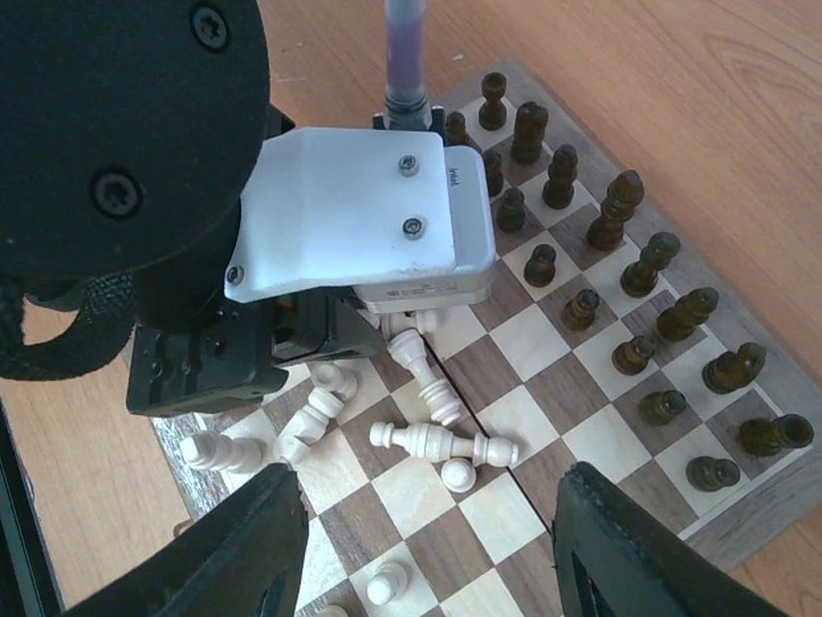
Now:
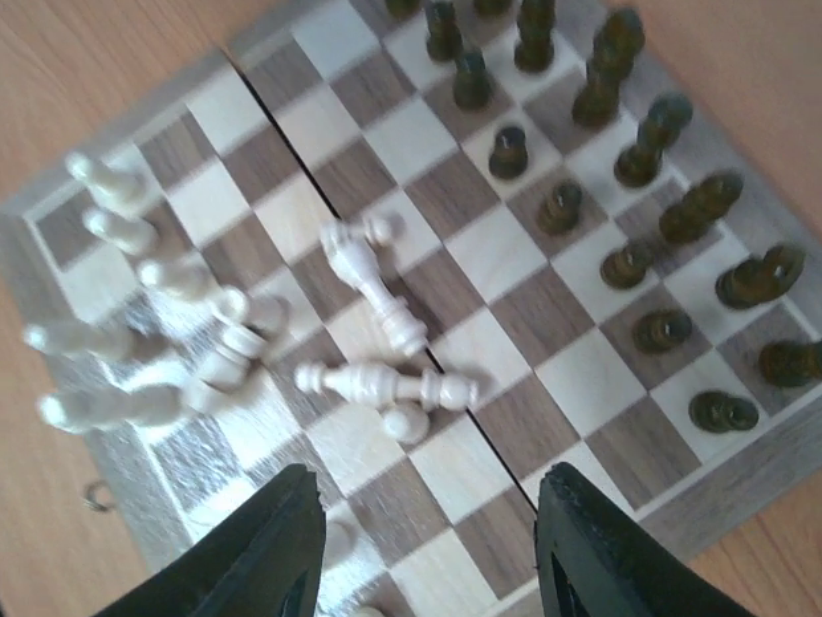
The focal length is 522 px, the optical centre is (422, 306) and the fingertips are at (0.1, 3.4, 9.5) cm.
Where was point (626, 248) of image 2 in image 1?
[633, 341]
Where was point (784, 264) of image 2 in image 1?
[751, 357]
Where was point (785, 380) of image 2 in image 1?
[760, 450]
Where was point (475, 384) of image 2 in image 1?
[516, 445]
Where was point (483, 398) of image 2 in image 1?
[521, 458]
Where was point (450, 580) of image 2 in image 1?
[493, 614]
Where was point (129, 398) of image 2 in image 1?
[234, 447]
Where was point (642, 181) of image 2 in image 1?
[643, 291]
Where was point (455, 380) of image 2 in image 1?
[500, 441]
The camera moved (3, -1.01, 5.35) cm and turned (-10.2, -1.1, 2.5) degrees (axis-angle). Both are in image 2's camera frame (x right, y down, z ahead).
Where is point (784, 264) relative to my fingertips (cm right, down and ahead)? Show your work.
In image 1: (751, 357)
Lens distortion: small, but the point shifts too little to triangulate reliably
Estimated depth ≈ 15.7 cm
Right of the camera ≈ 11.1 cm
Down from the camera ≈ -1.3 cm
From the fingertips = (right, down, depth) − fingertips = (11.1, -1.3, 15.7) − (0.1, 3.4, 9.5) = (11.0, -4.7, 6.2) cm
Between the fingers? no
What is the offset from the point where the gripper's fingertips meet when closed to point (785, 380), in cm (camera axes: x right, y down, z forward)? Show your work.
In image 1: (760, 450)
Lens distortion: small
Corrected for the turn = (760, 450) rotated by (10.2, 1.1, -2.5) degrees = (768, 340)
Shift in y = 340 − 380 = -40 px
Pixels from centre = 340 − 306 = 34 px
Depth = (focal length × move down − pixels from centre × move ahead) ÷ shift = (522 × (-1.01) − 34 × 5.35) ÷ (-40) = (-527.22 − 181.9) ÷ (-40) = -709.12 ÷ (-40) = 17.7 cm
Right of the camera ≈ 12.5 cm
Down from the camera ≈ 2.5 cm
From the fingertips = (right, down, depth) − fingertips = (12.5, 2.5, 17.7) − (0.1, 3.4, 9.5) = (12.4, -0.9, 8.2) cm
Between the fingers? no
